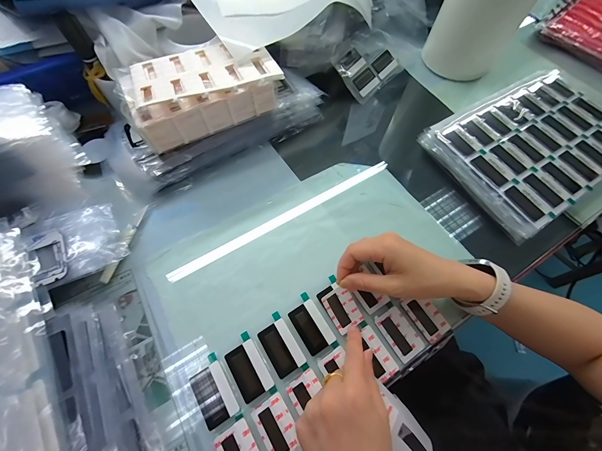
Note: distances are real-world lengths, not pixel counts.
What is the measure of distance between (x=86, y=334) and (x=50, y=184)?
0.643ft

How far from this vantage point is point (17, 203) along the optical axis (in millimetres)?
301

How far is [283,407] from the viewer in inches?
10.50

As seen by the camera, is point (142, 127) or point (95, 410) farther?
point (142, 127)

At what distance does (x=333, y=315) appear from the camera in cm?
30.2

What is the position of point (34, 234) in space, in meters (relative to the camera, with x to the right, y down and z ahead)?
(-0.293, 0.009, 0.285)

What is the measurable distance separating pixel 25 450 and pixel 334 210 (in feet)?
1.152

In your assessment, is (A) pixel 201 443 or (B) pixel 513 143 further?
(B) pixel 513 143

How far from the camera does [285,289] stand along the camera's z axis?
1.053 ft

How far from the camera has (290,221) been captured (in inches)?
14.24

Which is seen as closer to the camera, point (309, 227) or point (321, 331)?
point (321, 331)

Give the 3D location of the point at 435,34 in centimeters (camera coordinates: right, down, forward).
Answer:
(24.8, -35.2, 47.7)

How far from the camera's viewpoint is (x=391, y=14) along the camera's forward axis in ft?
1.720

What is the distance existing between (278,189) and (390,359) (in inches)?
10.37

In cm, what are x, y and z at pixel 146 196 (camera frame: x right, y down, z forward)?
(-21.4, -4.0, 35.8)

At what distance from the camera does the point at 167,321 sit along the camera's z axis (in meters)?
0.305

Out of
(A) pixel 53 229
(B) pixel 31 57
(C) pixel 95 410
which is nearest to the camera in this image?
(C) pixel 95 410

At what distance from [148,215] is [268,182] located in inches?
6.78

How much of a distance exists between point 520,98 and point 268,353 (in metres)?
0.558

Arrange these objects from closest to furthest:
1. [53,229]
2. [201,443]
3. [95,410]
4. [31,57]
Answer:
1. [95,410]
2. [201,443]
3. [53,229]
4. [31,57]

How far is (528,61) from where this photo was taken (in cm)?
51.5

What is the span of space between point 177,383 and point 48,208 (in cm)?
26.5

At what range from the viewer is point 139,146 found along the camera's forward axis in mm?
343
